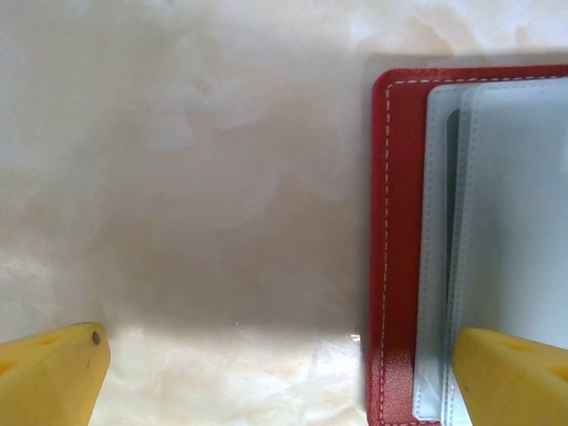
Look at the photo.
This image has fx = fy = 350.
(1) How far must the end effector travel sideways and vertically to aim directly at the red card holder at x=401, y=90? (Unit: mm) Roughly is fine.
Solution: right 30, up 62
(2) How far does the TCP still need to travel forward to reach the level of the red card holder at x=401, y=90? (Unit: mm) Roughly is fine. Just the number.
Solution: 22
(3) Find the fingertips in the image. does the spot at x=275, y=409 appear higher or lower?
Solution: lower
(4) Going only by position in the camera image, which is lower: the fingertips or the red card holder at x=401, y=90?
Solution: the fingertips
